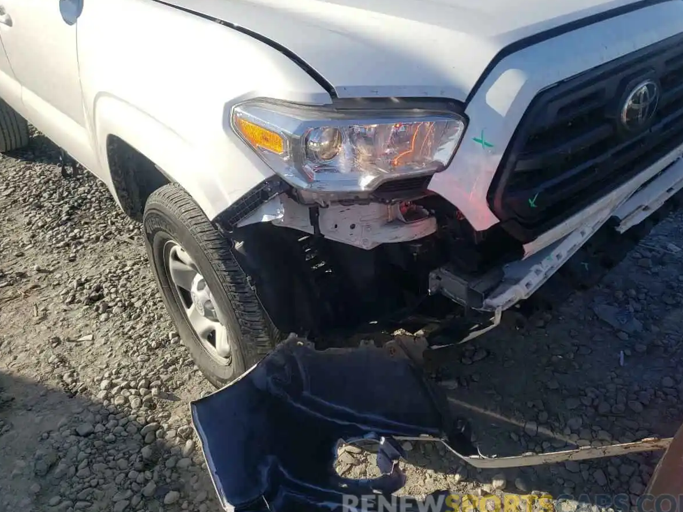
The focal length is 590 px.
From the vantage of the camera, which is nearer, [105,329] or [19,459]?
[19,459]

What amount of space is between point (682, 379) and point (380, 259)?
60.4 inches

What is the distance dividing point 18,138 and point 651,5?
4.86 m

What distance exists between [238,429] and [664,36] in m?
2.04

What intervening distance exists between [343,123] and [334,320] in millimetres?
693

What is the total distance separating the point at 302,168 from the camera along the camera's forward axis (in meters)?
1.70

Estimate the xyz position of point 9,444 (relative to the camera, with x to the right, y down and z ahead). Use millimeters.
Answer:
(-1389, 788, 2500)

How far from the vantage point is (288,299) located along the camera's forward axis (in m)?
1.95

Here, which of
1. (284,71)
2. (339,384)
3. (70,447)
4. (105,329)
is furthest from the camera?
(105,329)

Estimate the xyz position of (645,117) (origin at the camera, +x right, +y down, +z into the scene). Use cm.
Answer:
(106, -48, 204)

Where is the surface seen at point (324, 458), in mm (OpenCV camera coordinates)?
(-57, 666, 1942)

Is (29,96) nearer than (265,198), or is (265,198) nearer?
(265,198)

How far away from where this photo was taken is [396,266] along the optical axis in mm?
2106

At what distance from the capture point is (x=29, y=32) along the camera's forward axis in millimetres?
3047

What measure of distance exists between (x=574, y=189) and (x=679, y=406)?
121cm

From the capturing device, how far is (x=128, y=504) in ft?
7.36

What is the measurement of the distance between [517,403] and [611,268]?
716mm

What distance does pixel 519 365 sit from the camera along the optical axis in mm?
2696

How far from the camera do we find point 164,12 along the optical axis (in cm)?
215

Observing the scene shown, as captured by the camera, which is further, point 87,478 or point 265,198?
point 87,478

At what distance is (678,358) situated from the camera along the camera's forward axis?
8.76 ft

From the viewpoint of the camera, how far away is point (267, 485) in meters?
1.84

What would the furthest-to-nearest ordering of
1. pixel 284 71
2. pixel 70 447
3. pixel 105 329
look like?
pixel 105 329 > pixel 70 447 > pixel 284 71
